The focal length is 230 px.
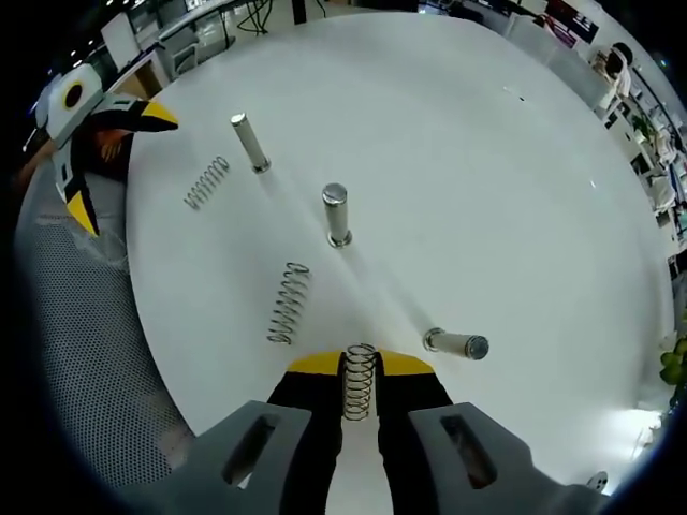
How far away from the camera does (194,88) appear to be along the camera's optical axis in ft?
0.797

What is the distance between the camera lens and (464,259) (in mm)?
153

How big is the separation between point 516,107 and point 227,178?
40.4cm

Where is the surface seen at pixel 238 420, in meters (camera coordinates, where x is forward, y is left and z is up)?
(0.047, 0.033, -0.049)

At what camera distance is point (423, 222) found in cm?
16.1

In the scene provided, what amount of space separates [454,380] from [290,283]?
13.2 cm

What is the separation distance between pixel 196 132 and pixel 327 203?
237mm

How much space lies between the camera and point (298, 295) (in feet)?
0.475

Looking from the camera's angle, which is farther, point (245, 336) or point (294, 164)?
point (294, 164)

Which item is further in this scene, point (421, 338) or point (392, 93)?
point (392, 93)

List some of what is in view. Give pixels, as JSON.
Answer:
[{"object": "spring", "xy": [357, 395]}]

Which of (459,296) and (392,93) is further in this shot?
(392,93)

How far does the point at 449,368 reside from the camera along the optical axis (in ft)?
0.424

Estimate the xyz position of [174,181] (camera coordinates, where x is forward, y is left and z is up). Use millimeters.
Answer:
(177, 188, 75)

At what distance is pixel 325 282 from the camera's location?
14.8 cm

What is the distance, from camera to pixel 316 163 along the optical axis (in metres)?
0.177

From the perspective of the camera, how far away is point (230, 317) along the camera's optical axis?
0.139m

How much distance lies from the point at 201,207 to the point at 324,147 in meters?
0.122
